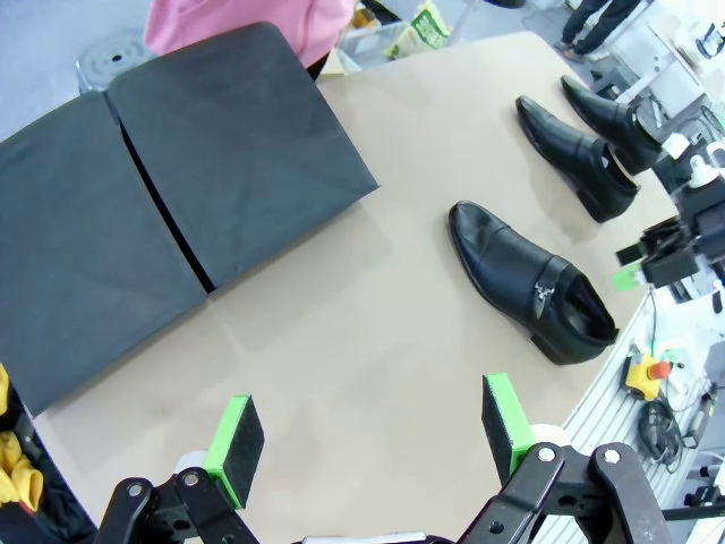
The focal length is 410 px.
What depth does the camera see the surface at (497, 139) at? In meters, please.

It's roughly 0.635 meters from the lens.

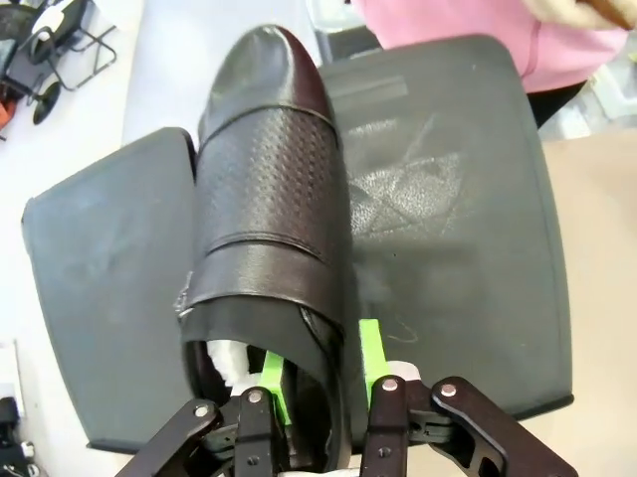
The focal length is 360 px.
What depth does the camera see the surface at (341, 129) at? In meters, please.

It's roughly 0.207 meters from the lens.

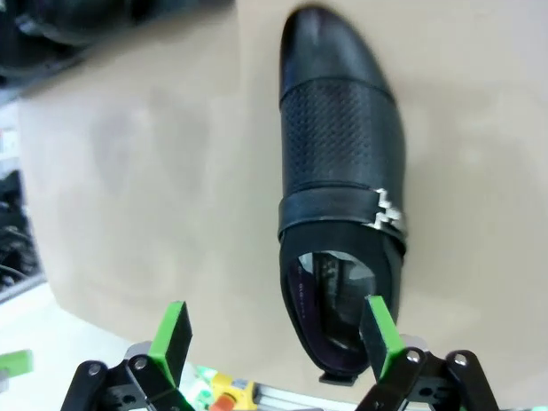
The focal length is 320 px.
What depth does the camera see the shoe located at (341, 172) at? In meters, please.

It's roughly 0.190 meters from the lens.

